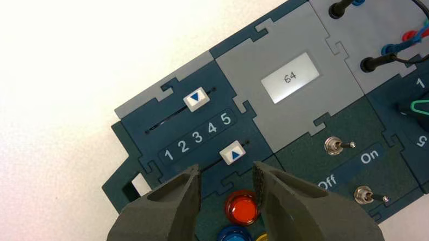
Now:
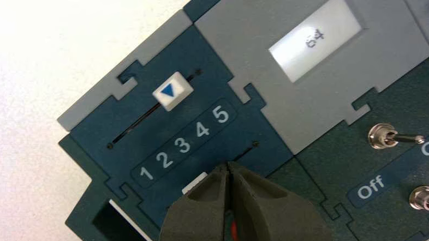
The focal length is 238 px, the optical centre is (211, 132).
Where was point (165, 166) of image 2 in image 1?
[183, 150]
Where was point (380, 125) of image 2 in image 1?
[332, 137]
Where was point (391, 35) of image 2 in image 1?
[337, 81]
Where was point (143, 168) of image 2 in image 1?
[167, 151]
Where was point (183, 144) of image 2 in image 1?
[197, 136]
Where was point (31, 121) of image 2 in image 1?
[74, 119]
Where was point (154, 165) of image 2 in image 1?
[175, 149]
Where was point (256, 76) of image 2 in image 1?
[251, 96]
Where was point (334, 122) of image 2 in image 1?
[301, 133]
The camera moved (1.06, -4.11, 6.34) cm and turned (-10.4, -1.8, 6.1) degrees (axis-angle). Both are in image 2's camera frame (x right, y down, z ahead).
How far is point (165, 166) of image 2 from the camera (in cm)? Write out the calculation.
Match in image 1: (183, 150)
Lens distortion: small
With the camera's turn undone = (183, 150) rotated by (10.4, 1.8, -6.1) degrees = (190, 109)
Disparity in y = 109 - 166 = -57 px
Pixels from centre = 109 - 132 = -23 px
Depth = (focal length × move down - pixels from centre × move ahead) / disparity = (238 × (-4.11) - (-23) × 6.34) / (-57) = (-978.18 - (-145.82)) / (-57) = -832.36 / (-57) = 14.6 cm
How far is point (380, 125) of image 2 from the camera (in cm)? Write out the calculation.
Match in image 1: (332, 137)
Lens distortion: small
With the camera's turn undone = (332, 137) rotated by (10.4, 1.8, -6.1) degrees = (341, 79)
Disparity in y = 79 - 125 = -46 px
Pixels from centre = 79 - 132 = -53 px
Depth = (focal length × move down - pixels from centre × move ahead) / disparity = (238 × (-4.11) - (-53) × 6.34) / (-46) = (-978.18 - (-336.02)) / (-46) = -642.16 / (-46) = 14.0 cm
